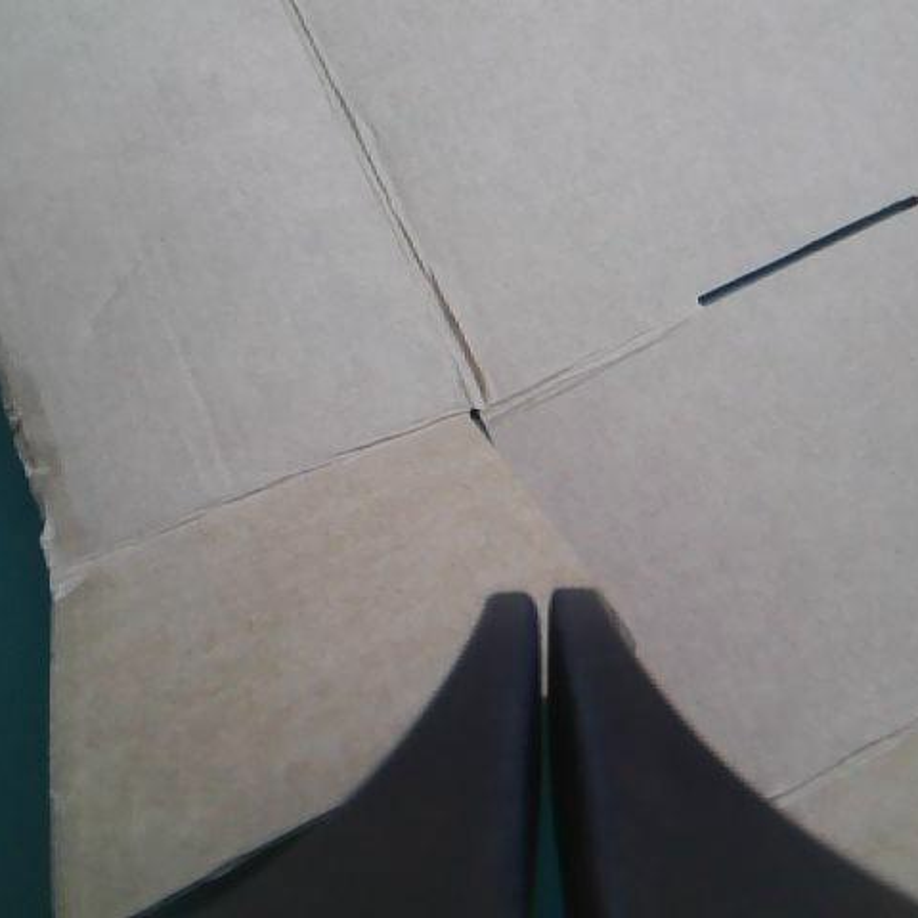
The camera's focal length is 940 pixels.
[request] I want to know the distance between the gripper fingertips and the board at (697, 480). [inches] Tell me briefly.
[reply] 4.1 inches away.
